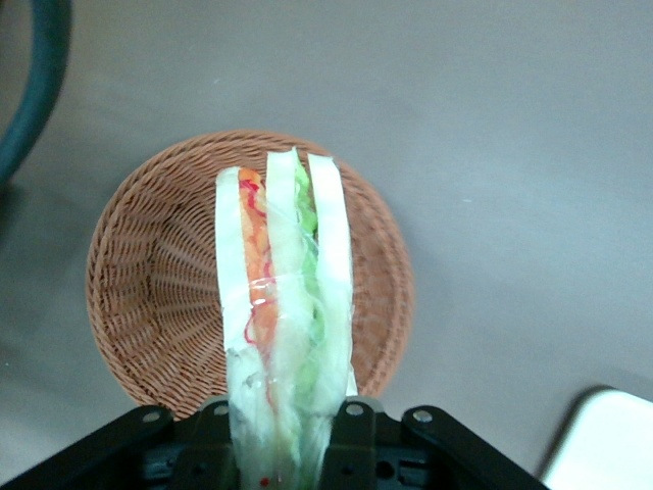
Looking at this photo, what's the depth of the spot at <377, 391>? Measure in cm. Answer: 35.3 centimetres.
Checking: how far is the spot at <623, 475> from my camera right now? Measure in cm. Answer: 41.2 centimetres.
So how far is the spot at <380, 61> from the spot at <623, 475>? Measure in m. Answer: 0.487 metres.
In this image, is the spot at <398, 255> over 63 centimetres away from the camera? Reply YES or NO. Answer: NO.
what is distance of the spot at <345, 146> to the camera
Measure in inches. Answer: 15.0 inches.
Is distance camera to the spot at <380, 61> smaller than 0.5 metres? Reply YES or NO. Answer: YES.
